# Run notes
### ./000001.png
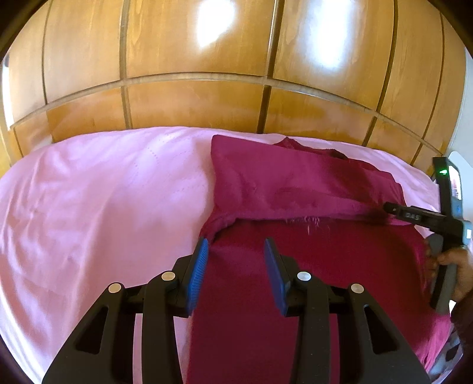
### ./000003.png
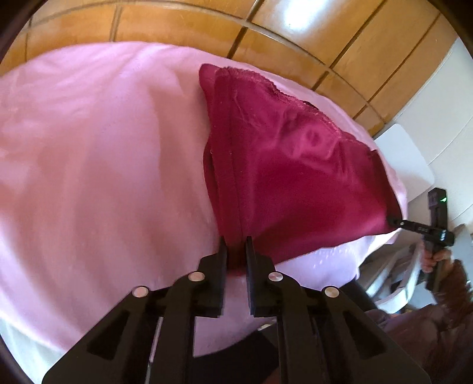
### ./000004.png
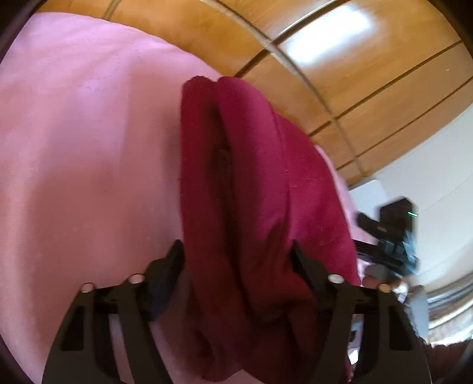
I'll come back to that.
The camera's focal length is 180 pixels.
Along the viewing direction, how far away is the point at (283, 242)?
10.7cm
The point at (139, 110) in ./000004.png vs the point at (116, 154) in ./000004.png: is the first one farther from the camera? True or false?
true
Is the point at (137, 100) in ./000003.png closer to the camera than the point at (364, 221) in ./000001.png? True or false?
true
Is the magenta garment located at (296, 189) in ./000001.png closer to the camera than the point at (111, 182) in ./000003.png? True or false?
false
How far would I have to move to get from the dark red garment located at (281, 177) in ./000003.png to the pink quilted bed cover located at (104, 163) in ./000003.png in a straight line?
17.8cm
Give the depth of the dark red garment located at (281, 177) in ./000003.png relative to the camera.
18.5cm
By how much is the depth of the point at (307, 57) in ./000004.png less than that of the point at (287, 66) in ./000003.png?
16.1cm
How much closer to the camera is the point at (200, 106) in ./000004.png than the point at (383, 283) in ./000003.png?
48.8cm
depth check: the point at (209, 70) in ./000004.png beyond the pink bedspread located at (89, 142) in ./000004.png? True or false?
true
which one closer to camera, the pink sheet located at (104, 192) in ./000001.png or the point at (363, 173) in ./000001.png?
the pink sheet located at (104, 192) in ./000001.png
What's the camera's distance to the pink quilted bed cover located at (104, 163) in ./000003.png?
13.6cm
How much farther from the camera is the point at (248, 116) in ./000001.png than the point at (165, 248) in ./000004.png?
32.8cm
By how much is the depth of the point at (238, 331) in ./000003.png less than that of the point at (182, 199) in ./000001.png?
11.6cm
